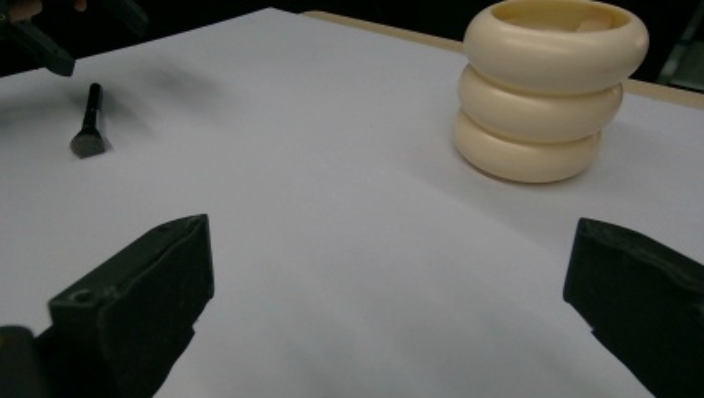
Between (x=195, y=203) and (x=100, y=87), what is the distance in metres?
0.255

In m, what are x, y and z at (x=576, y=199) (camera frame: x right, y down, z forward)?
(0.149, 0.000, 0.236)

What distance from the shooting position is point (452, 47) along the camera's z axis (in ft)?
1.589

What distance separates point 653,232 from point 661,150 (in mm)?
101

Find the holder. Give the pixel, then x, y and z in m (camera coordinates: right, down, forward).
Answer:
(548, 92), at (0.114, -0.062, 0.206)

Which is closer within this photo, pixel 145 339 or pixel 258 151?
pixel 145 339

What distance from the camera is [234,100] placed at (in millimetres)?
374

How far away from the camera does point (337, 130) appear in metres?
0.319

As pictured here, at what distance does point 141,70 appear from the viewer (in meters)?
0.450

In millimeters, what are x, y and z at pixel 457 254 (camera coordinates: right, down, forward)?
(62, 32, 208)

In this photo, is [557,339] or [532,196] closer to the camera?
[557,339]

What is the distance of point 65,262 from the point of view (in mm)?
220

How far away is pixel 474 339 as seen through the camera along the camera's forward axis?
0.170m

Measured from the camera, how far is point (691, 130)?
0.950ft

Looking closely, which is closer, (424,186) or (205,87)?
(424,186)

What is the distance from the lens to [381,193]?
252mm

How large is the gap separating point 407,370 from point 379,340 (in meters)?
0.019

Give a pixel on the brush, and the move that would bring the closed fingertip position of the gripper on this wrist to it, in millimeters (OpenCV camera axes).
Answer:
[90, 131], offset (-232, -67, 194)

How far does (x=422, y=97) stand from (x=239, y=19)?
0.402m
